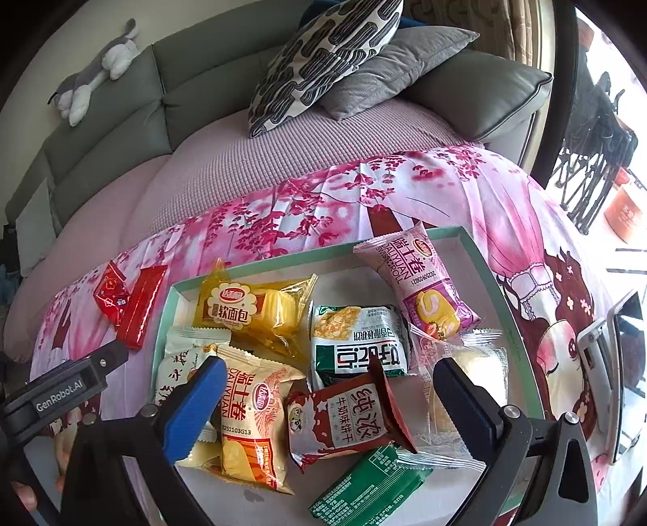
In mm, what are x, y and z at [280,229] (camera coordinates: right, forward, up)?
(-53, 269, 63)

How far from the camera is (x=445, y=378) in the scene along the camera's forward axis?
0.09m

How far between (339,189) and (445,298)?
0.20m

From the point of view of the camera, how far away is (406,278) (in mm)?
162

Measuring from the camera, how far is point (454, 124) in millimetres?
362

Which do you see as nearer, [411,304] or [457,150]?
[411,304]

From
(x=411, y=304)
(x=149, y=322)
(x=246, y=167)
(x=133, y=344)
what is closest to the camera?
(x=411, y=304)

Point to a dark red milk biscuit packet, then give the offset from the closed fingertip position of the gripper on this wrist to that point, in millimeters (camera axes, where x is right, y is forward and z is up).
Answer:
(348, 421), offset (10, -10, -36)

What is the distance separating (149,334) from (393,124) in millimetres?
495

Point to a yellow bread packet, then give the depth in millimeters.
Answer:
[251, 310], 164 millimeters

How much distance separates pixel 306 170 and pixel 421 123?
25.2cm

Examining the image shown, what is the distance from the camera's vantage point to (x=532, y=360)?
0.14 m

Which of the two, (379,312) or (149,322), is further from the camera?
(149,322)

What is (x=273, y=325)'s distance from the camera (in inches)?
6.41

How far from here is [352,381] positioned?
0.13 metres

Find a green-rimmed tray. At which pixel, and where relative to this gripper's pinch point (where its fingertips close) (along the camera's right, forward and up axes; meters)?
(491, 279), offset (0.129, 0.038, 0.041)

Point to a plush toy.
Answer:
(97,73)

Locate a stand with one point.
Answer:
(597, 364)

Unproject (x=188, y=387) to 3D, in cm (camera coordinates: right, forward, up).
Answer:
(-5.2, 7.7, -3.8)

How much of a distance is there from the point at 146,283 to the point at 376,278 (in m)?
0.28

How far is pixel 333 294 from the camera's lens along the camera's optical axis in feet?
0.70

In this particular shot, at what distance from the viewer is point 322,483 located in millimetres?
132
